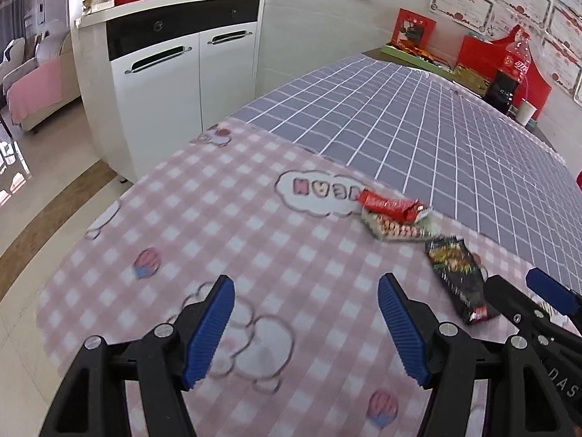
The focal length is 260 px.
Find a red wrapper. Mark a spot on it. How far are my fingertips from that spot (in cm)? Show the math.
Where the fingertips would meet: pixel (306, 279), depth ≈ 13.1 cm
Red wrapper: pixel (402, 211), depth ≈ 22.3 cm
Forward = object depth − fingertip depth = 22.3 − 13.1 = 9.2 cm
Right of the fingertips ≈ 8.5 cm
Down from the fingertips ≈ -3.5 cm
Total distance = √(forward² + right² + down²) = √(9.2² + 8.5² + (-3.5)²) = 13.0 cm
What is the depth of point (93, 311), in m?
0.126
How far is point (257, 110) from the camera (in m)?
0.327
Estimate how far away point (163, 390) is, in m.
0.048
